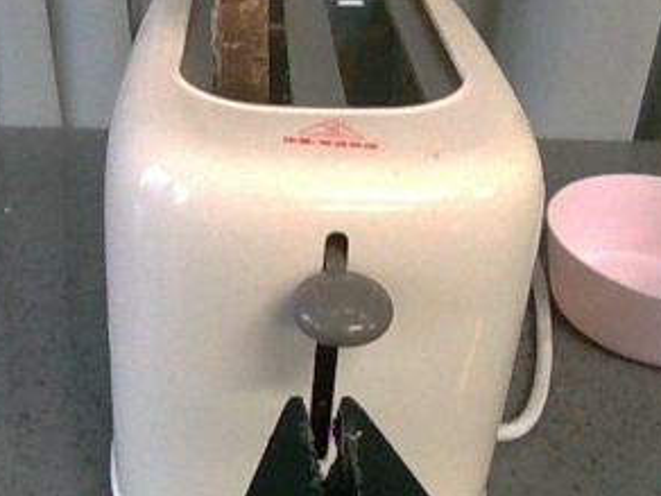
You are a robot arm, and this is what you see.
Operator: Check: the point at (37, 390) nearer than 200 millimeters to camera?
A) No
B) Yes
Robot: A
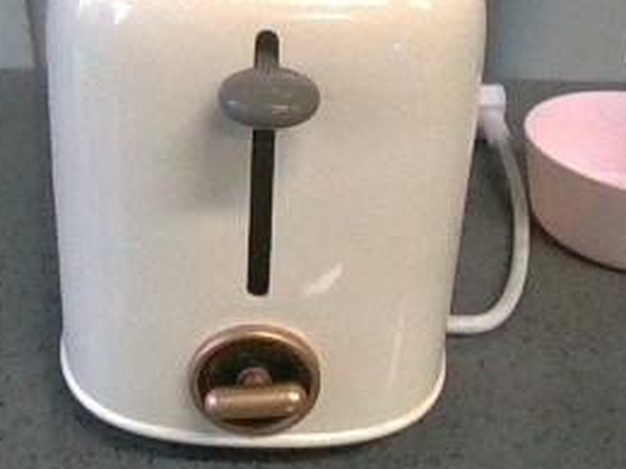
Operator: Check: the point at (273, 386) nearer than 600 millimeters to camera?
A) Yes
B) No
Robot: A
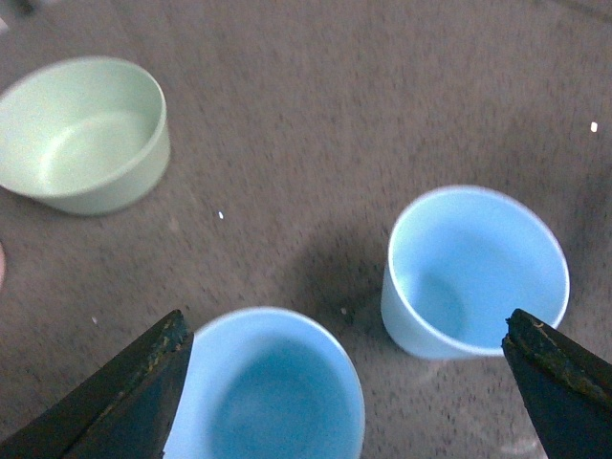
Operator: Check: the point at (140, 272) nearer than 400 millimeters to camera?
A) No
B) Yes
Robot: B
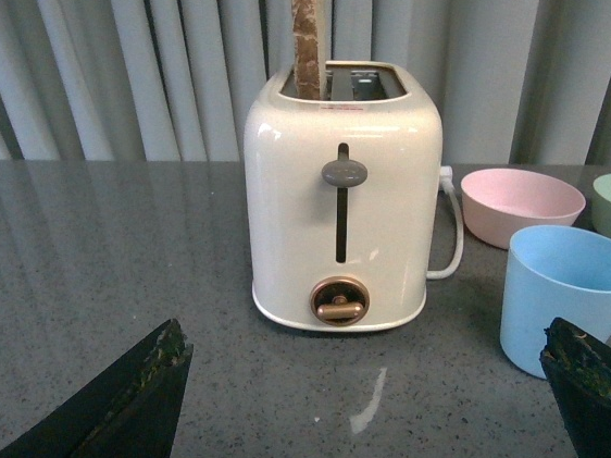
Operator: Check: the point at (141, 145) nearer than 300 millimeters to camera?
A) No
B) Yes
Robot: A
